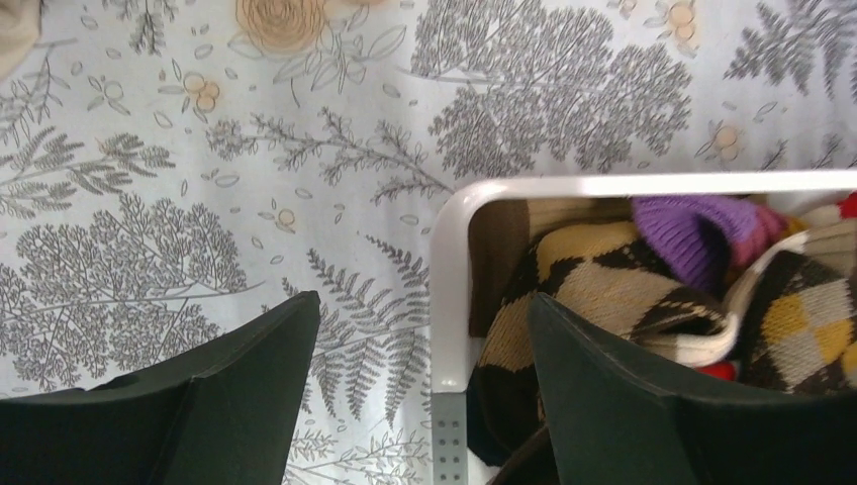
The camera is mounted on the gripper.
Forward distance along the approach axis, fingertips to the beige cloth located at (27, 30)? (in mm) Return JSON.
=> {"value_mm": 109}
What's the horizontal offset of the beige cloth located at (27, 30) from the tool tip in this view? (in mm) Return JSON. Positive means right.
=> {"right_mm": -172}
